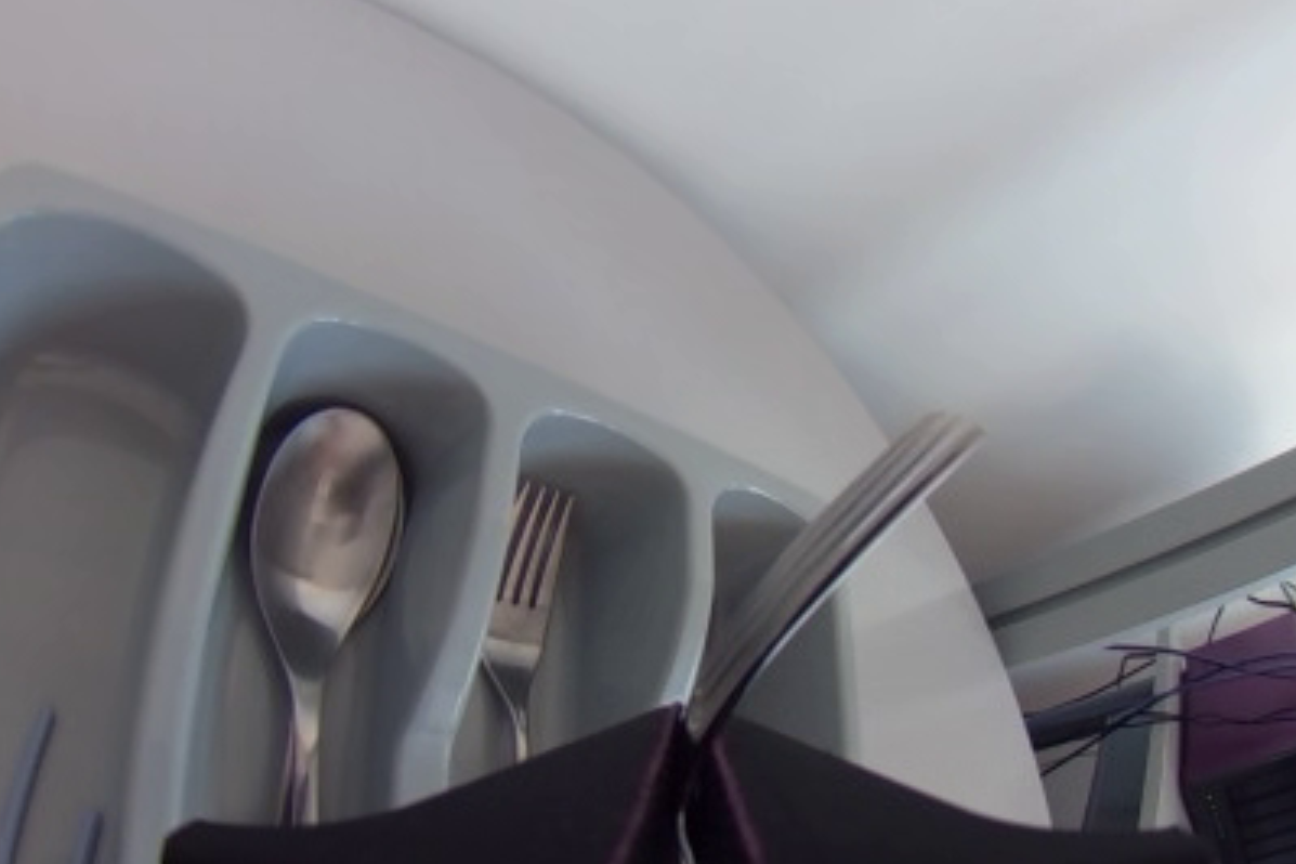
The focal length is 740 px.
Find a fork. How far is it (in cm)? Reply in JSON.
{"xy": [514, 641], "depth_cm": 21.6}
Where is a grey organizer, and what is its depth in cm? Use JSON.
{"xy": [131, 388], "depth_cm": 15.5}
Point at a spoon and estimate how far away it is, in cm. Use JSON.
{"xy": [326, 511], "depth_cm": 17.3}
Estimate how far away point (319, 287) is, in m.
0.152
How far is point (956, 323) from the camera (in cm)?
54.6
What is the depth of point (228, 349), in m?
0.140
